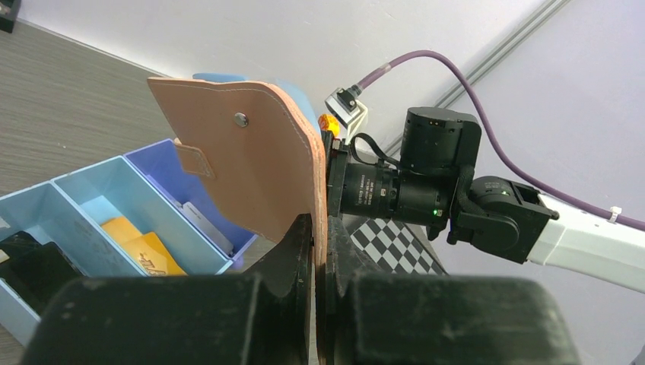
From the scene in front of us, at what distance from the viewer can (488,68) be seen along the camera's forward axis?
0.892m

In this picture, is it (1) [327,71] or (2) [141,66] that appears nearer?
(2) [141,66]

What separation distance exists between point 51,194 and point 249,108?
264 millimetres

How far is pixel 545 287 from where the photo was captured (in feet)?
2.347

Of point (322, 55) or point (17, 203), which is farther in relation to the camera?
point (322, 55)

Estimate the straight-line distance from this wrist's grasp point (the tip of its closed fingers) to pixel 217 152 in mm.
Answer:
68

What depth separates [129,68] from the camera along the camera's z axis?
21.91 inches

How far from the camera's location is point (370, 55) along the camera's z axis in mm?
764

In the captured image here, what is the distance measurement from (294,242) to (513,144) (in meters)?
0.871

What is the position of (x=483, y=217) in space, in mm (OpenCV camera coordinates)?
(141, 30, 286)

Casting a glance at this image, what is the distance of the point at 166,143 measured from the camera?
16.09 inches

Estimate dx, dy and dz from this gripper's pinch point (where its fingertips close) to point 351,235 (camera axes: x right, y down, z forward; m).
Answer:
(0.060, 0.082, 0.488)

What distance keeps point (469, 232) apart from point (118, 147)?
445 millimetres

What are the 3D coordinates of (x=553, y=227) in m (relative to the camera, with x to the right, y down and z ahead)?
(0.201, 0.039, 0.283)

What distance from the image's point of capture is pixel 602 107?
0.705 m

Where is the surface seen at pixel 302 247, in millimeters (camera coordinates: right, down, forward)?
(-6, 20, 104)

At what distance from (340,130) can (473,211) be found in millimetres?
150

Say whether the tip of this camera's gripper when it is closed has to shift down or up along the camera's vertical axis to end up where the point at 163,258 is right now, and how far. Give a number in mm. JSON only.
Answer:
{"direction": "down", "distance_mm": 65}

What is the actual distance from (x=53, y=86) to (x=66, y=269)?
283mm

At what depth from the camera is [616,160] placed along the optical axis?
0.673 meters

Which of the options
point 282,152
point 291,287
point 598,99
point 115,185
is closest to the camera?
point 291,287

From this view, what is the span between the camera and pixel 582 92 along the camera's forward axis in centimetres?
73.6

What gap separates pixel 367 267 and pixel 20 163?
0.431 meters

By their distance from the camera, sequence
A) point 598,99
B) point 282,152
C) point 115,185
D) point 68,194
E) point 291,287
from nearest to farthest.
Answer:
1. point 291,287
2. point 282,152
3. point 68,194
4. point 115,185
5. point 598,99

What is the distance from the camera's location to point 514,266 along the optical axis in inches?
30.17

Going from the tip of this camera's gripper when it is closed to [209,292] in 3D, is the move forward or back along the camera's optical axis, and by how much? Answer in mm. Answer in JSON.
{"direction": "back", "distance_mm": 116}

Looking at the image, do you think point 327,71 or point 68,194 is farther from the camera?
point 327,71
